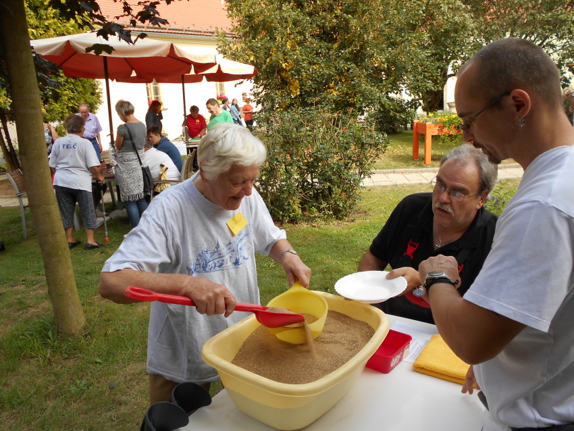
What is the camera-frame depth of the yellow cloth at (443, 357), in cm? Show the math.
Opposite edges: (421, 351), (469, 366)
Actual size across the line of sight ≈ 18.3 cm
Size in pixels = √((469 - 421)² + (366 - 351)²) = 50 px
Focal length ≈ 430 px
Distance from the camera = focal length × actual size / size in pixels = 430 × 18.3 / 50 = 157.4 cm
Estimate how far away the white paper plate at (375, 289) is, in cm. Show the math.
Opposite edges: (334, 287), (406, 287)
Actual size across the line of sight ≈ 30.0 cm
Size in pixels = 406 - 334 = 72 px
Distance from the camera = focal length × actual size / size in pixels = 430 × 30.0 / 72 = 179.2 cm
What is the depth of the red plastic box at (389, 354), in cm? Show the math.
Opposite edges: (404, 333), (377, 371)
Actual size across the line of sight ≈ 17.5 cm
Size in pixels = √((404 - 377)² + (371 - 333)²) = 47 px
Distance from the camera = focal length × actual size / size in pixels = 430 × 17.5 / 47 = 160.1 cm
